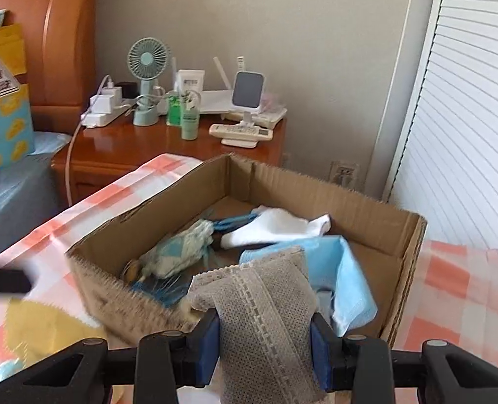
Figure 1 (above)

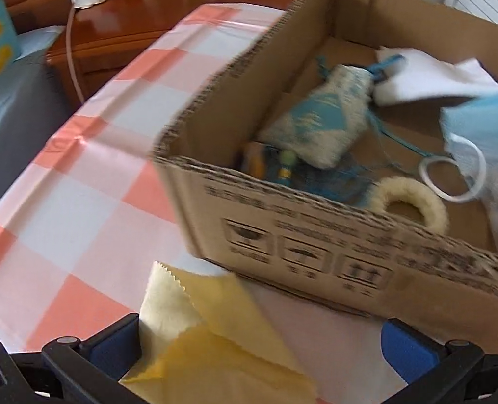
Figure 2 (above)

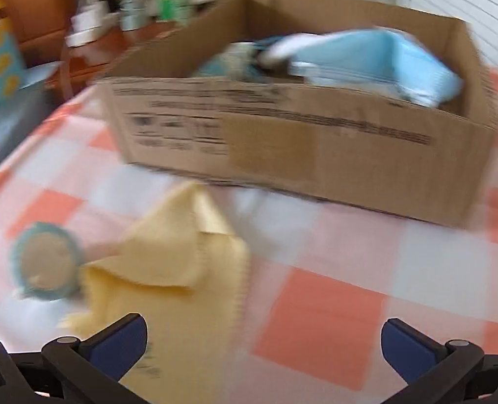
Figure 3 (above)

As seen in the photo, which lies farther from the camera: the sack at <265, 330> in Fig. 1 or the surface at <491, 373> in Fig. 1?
The sack at <265, 330> in Fig. 1
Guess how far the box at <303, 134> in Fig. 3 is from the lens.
19.8 centimeters
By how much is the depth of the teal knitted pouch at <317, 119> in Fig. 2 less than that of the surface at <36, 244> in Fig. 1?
18.7 centimeters
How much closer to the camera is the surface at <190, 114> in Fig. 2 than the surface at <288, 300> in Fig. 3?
3.7 centimeters
